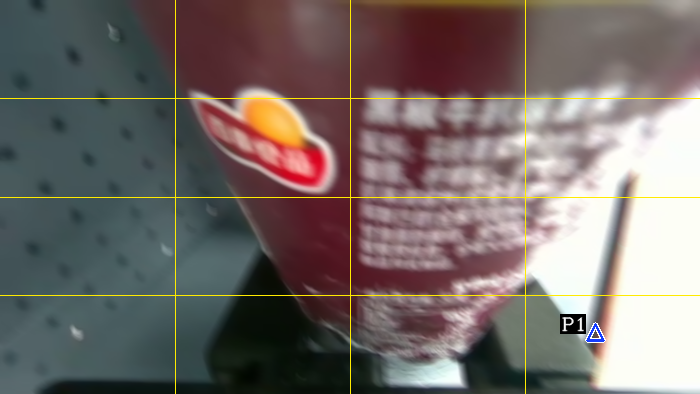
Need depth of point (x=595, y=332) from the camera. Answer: 0.226 meters
